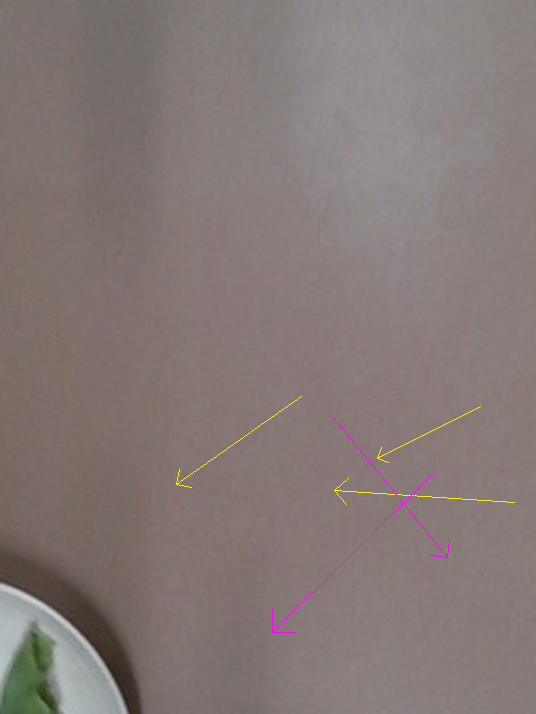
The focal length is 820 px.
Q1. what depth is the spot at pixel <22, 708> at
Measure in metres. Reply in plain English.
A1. About 0.419 meters from the camera.

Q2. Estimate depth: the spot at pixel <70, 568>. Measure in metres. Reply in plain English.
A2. 0.441 meters, roughly.

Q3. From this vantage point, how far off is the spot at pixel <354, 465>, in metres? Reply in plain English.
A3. Around 0.437 meters.

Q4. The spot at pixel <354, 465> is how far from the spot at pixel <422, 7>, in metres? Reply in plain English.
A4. Just about 0.254 meters.

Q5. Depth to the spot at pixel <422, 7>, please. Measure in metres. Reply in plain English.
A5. Depth: 0.462 meters.

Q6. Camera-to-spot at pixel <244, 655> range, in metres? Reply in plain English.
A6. About 0.430 meters.

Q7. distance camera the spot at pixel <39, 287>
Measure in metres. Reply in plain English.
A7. 0.459 meters or so.

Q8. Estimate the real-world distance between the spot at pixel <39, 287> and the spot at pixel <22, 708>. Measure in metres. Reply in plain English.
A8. Looks like 0.227 meters.

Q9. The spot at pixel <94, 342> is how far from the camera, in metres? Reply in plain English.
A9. The depth is 0.454 meters.

